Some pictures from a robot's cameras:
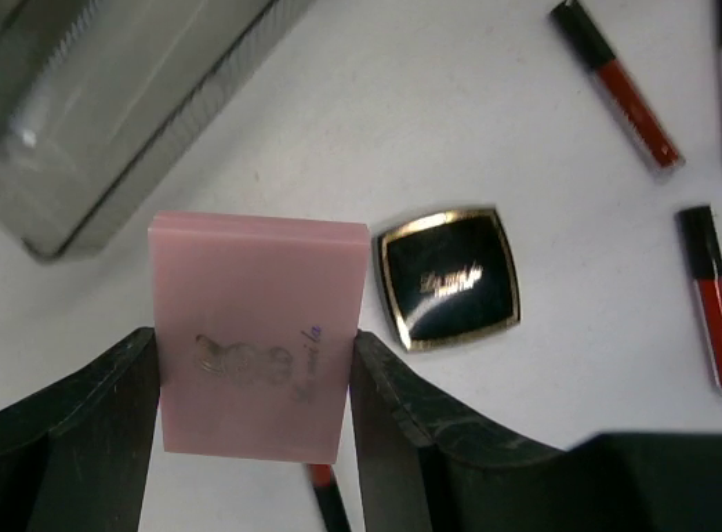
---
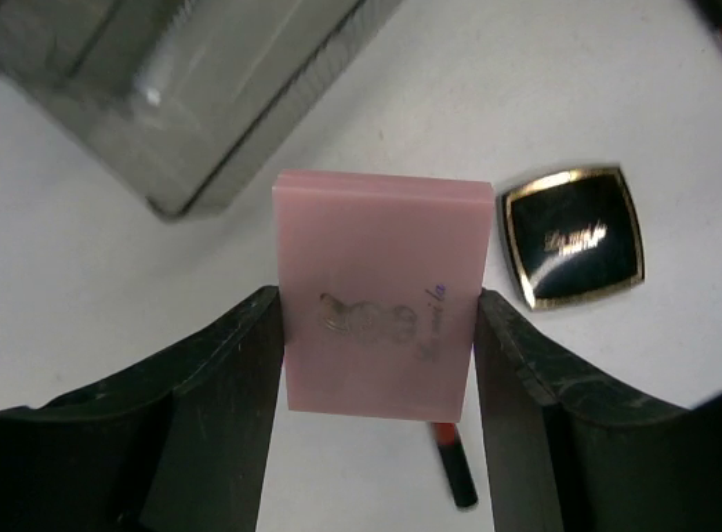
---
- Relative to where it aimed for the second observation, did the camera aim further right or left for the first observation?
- Right.
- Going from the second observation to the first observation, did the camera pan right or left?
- Right.
